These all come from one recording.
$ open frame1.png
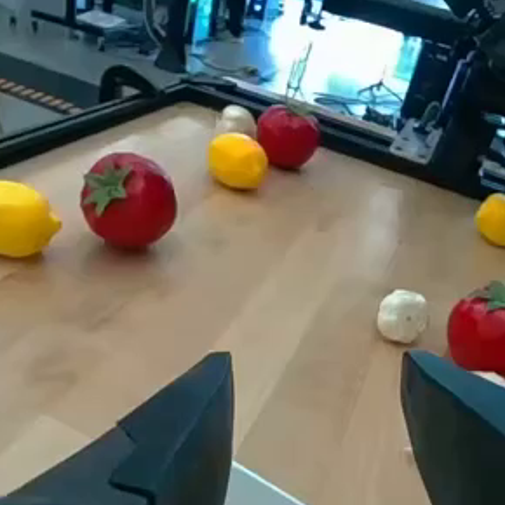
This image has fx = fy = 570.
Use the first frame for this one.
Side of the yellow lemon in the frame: left.
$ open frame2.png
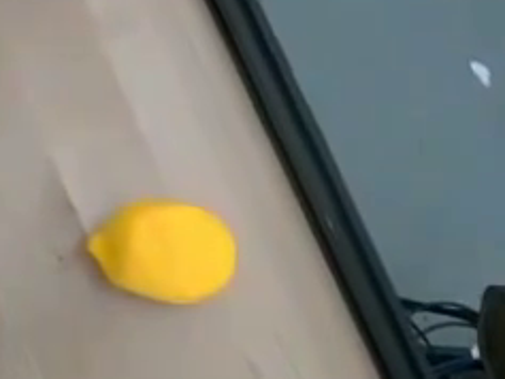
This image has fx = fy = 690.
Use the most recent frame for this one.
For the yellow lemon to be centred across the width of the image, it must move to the right.
